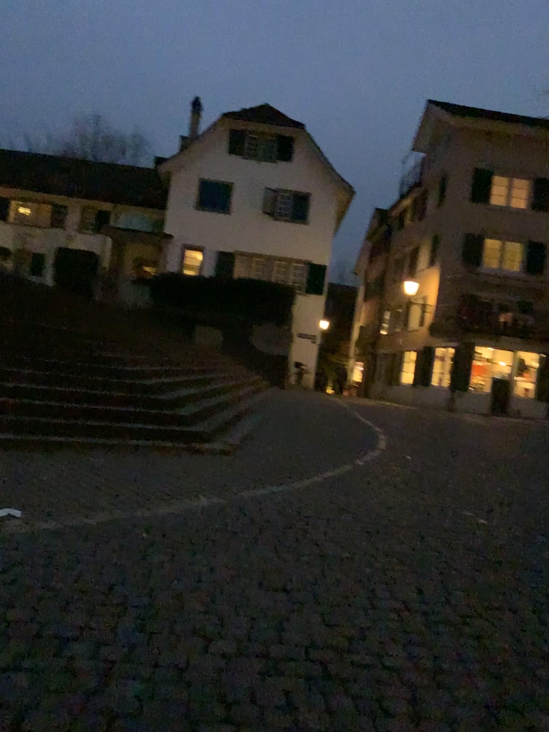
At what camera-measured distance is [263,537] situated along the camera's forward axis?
14.4ft

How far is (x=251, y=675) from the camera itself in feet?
8.02

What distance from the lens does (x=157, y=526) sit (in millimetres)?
4387

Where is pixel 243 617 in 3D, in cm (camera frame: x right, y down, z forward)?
(-15, 127, 297)

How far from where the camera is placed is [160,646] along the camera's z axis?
260 centimetres

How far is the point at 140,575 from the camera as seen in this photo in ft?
11.1

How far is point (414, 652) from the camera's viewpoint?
281cm

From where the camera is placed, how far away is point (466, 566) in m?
4.17

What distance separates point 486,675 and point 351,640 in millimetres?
601

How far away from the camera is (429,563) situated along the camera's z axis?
416 centimetres

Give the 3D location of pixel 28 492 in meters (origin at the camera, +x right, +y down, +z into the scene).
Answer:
(-1.94, 1.06, 4.81)

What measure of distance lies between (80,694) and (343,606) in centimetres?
153

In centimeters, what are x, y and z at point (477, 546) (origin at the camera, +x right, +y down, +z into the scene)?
(156, 144, 465)

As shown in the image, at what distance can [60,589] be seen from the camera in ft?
10.1
